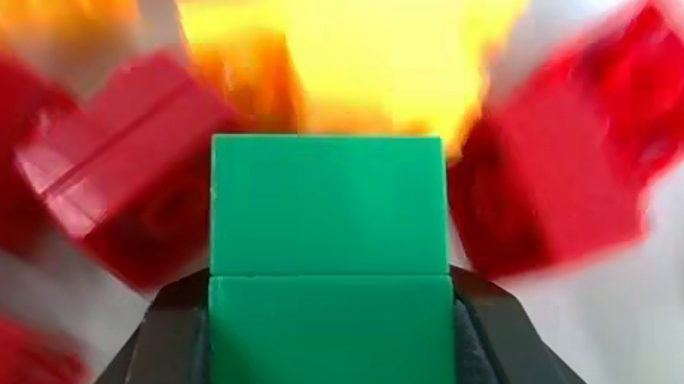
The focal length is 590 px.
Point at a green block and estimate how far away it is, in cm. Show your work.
Location: (329, 219)
Edge pixels: (211, 204), (445, 204)
Apparent size = 445 - 211 = 234 px
Real size ≈ 3.2 cm
Distance = focal length · real size / apparent size = 590 · 3.2 / 234 = 8.1 cm
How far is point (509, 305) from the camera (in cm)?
7.7
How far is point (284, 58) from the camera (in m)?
0.101
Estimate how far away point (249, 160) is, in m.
0.082
